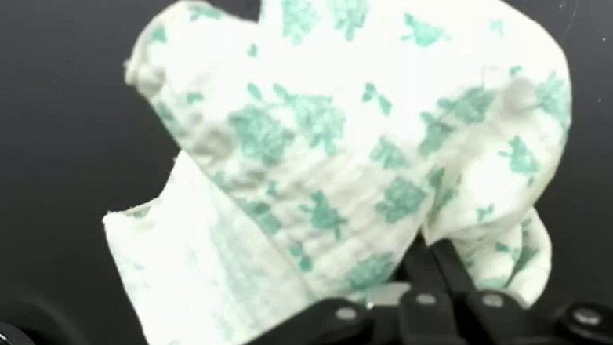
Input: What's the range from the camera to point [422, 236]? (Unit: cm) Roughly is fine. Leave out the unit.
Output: 16
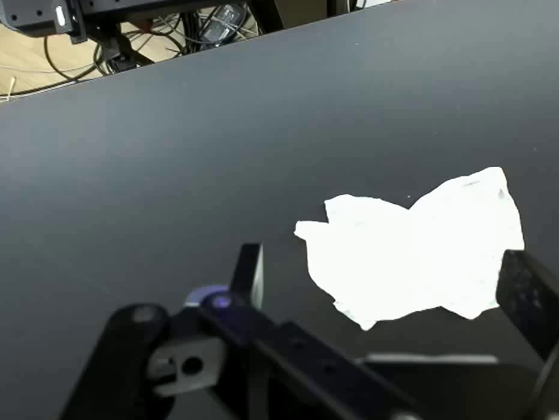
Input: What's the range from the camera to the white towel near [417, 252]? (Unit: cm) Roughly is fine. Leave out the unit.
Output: 49
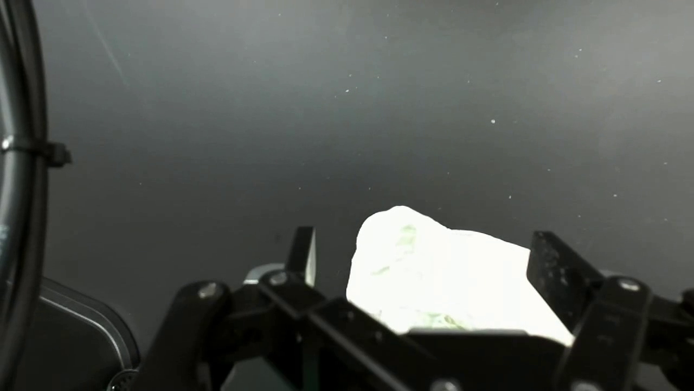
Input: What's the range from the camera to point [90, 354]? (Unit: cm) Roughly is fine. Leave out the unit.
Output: 41
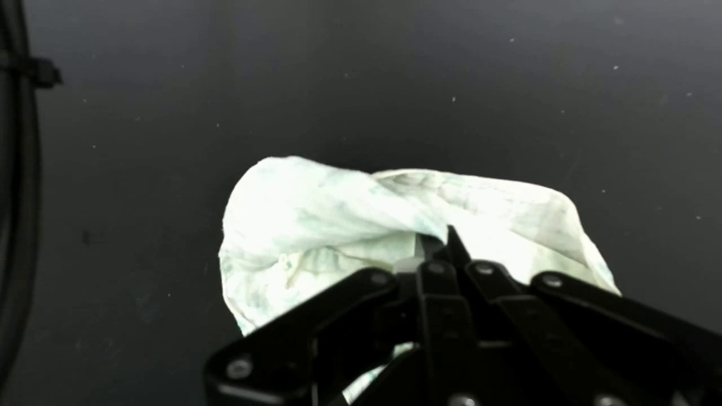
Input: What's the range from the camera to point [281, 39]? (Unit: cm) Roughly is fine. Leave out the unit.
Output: 18
